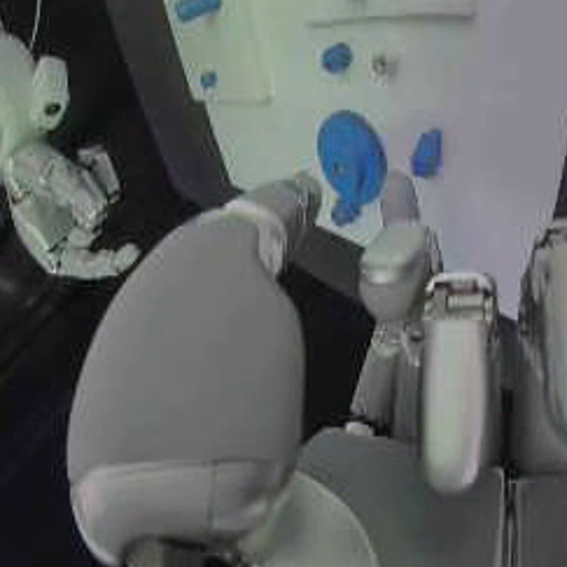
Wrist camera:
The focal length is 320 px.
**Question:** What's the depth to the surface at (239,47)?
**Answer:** 25.3 cm.

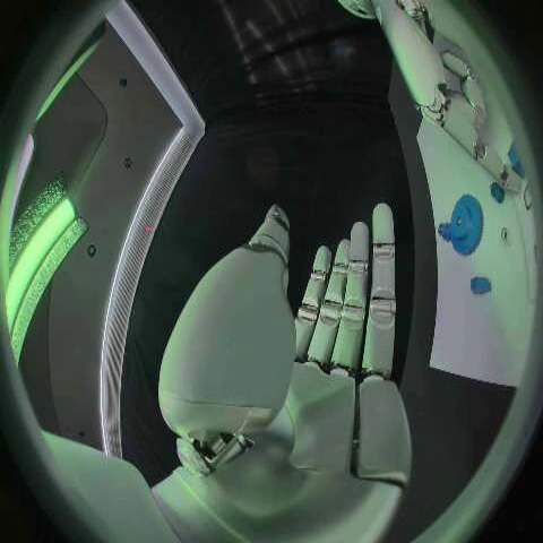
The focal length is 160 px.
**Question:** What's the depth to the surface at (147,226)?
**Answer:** 101.8 cm.

